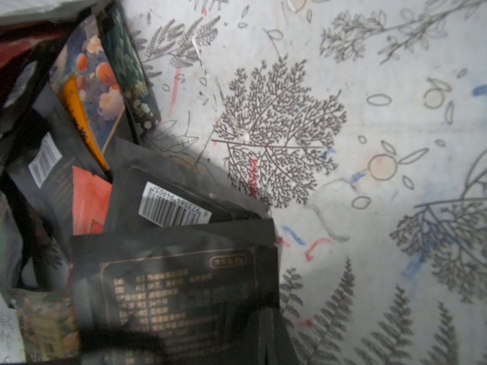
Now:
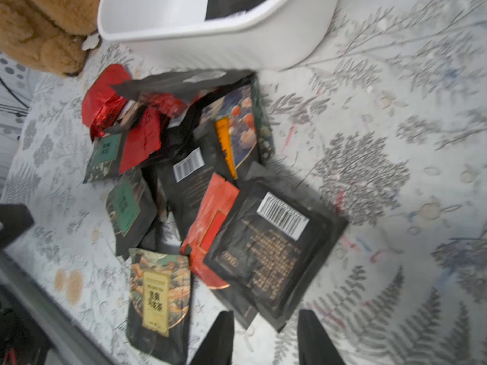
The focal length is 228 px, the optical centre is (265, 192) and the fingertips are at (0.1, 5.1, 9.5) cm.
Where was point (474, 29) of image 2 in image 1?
out of view
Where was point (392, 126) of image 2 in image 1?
[312, 39]
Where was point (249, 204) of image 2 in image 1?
[127, 204]
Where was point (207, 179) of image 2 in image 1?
[70, 177]
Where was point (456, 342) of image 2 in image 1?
out of view
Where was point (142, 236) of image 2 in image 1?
[18, 270]
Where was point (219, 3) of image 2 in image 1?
out of view
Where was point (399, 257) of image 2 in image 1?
[344, 247]
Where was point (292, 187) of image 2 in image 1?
[185, 166]
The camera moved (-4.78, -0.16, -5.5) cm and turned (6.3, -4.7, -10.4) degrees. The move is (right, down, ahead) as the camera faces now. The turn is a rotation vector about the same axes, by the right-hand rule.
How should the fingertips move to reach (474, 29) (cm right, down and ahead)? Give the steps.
In image 1: out of view, so can't triangulate
Depth by eye ≈ 13.8 cm
Right of the camera ≈ 12.7 cm
Down from the camera ≈ -9.3 cm
Offset = (right, down, depth) - fingertips = (12.7, -9.3, 13.8) - (0.1, 5.1, 9.5) = (12.6, -14.4, 4.3) cm
Would the fingertips close on that exact spot? no
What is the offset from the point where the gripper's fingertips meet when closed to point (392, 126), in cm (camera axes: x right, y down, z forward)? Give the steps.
In image 1: (312, 39)
Lens distortion: small
Without the rotation = (312, 39) rotated by (-6.3, 4.7, 10.4) degrees = (352, 82)
Disparity in y = 82 - 126 = -44 px
Pixels from centre = 82 - 192 = -110 px
Depth = (focal length * move down - pixels from centre * move ahead) / disparity = (228 * (-0.16) - (-110) * (-5.5)) / (-44) = (-36.48 - 605) / (-44) = -641.48 / (-44) = 14.6 cm
Right of the camera ≈ 8.1 cm
Down from the camera ≈ -4.0 cm
Offset = (right, down, depth) - fingertips = (8.1, -4.0, 14.6) - (0.1, 5.1, 9.5) = (8.0, -9.1, 5.1) cm
Would the fingertips close on that exact spot? no
